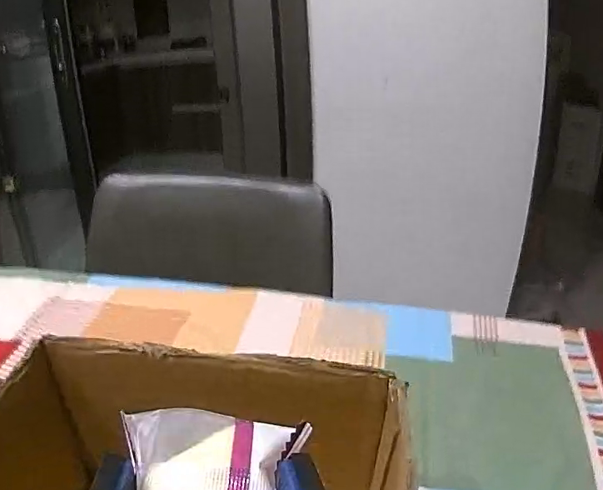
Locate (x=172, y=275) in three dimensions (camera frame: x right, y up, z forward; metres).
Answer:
(-0.183, -0.042, 0.716)

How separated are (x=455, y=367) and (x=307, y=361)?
28.5 centimetres

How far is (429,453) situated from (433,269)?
1.073 m

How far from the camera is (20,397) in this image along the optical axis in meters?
0.275

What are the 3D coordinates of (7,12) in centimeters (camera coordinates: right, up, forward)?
(-90.9, 81.4, 137.3)

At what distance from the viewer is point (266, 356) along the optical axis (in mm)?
291

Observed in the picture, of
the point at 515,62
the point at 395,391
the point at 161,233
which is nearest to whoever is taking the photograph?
the point at 395,391

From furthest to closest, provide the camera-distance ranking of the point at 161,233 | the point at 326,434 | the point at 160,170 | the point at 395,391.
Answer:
the point at 160,170 → the point at 161,233 → the point at 326,434 → the point at 395,391

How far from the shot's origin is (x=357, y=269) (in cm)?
148.7

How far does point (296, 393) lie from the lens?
0.294 meters

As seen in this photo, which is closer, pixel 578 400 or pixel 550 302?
pixel 578 400

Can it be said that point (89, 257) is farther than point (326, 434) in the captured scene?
Yes

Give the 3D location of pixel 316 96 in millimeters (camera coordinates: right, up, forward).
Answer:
(48, 380, 1282)

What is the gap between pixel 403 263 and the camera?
145.5 cm

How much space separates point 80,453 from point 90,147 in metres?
1.414

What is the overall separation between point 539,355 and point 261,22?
3.777ft

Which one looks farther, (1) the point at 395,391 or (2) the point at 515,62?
(2) the point at 515,62

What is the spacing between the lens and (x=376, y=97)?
1260 millimetres

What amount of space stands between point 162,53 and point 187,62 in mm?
177

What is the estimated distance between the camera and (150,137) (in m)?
3.466

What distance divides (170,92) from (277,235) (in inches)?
115.53

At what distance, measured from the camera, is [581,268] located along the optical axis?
2238 millimetres

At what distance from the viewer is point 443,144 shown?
128.4cm
